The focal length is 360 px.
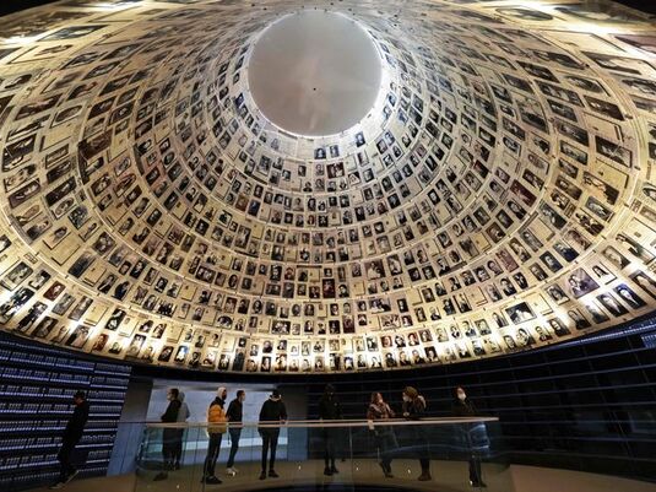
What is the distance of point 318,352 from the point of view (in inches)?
697

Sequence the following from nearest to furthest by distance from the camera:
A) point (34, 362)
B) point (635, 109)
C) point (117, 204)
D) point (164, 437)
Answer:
point (164, 437) < point (635, 109) < point (34, 362) < point (117, 204)

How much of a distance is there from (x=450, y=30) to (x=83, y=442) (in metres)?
16.6

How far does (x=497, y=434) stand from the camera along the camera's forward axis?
24.6 feet

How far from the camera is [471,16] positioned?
23.5 ft

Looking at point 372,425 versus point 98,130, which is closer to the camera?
point 372,425

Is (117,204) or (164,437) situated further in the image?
(117,204)

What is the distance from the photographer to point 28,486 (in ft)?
31.2

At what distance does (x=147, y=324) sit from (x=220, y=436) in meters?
9.66

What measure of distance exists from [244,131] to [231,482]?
1337 cm

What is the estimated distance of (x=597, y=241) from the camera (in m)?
12.0

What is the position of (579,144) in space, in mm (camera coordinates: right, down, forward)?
(7630, -3094, 11256)

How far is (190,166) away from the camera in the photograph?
1488cm

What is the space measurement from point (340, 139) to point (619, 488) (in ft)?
49.6

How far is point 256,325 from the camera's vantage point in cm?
1734

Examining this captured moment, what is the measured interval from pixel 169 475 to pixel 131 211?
1010 centimetres

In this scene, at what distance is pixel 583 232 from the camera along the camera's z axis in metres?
12.3

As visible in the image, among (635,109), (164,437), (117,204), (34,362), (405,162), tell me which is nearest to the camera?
(164,437)

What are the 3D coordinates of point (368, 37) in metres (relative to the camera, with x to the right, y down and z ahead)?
(1.59, -8.25, 14.44)

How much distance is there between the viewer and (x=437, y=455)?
22.1 feet

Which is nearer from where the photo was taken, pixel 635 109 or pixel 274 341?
pixel 635 109

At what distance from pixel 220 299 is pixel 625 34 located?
1554 centimetres

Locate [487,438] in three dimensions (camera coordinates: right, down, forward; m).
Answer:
(3.01, 3.64, 6.97)
